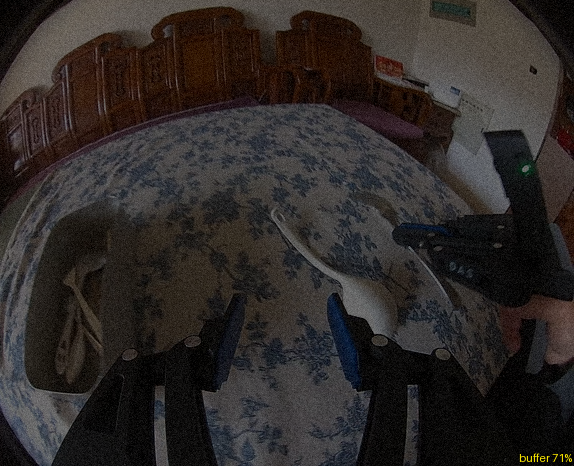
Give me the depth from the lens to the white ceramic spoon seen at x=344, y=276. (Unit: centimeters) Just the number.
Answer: 19.0
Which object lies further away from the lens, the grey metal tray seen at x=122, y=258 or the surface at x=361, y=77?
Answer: surface at x=361, y=77
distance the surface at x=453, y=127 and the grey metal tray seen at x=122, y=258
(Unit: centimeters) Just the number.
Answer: 195.5
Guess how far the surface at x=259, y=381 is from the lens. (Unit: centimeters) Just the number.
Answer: 14.1
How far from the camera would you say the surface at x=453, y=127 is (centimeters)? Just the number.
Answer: 114.1
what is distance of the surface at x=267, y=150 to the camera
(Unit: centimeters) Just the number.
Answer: 36.3
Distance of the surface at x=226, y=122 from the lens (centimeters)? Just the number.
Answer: 46.6
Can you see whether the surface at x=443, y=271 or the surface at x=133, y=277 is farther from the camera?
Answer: surface at x=133, y=277
